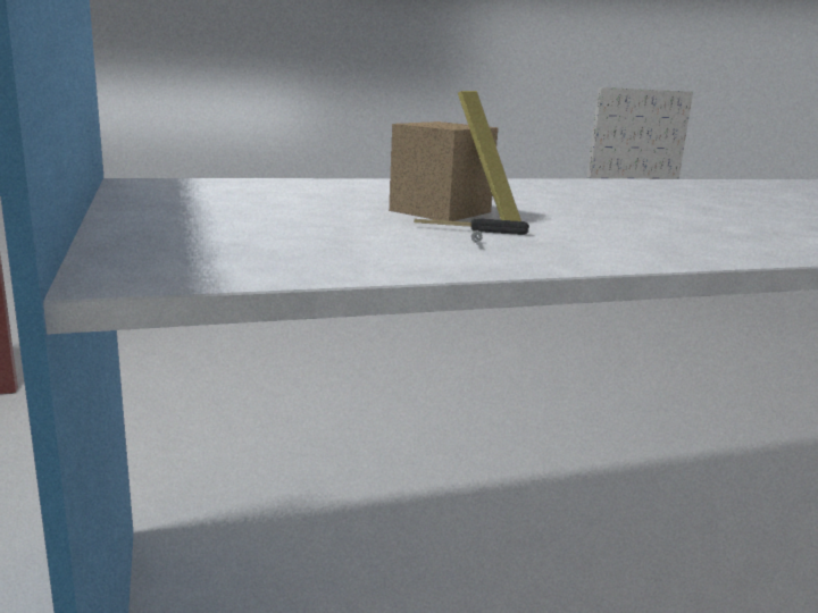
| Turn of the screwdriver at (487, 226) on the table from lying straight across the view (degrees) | 6 |
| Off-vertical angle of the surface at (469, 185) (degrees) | 0 |
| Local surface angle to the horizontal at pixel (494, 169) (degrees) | 63 |
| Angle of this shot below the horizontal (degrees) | 18 |
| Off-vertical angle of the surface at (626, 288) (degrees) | 0 |
